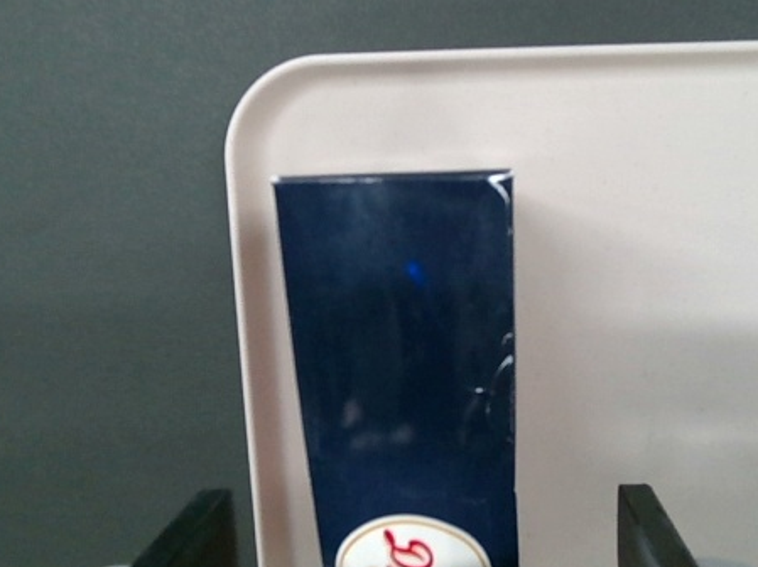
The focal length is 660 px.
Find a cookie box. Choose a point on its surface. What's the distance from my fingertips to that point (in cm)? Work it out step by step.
Where the fingertips would meet: at (420, 486), depth: about 16.3 cm
Cookie box: at (406, 353), depth: about 14.6 cm
Forward = object depth - fingertip depth = 14.6 - 16.3 = -1.7 cm
Right of the fingertips: about -0.2 cm
Down from the fingertips: about -3.5 cm
Straight-line distance = sqrt(forward^2 + right^2 + down^2) = sqrt((-1.7)^2 + (-0.2)^2 + (-3.5)^2) = 3.9 cm
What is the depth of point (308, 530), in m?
0.239
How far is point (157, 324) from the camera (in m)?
0.233
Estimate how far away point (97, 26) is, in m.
0.221
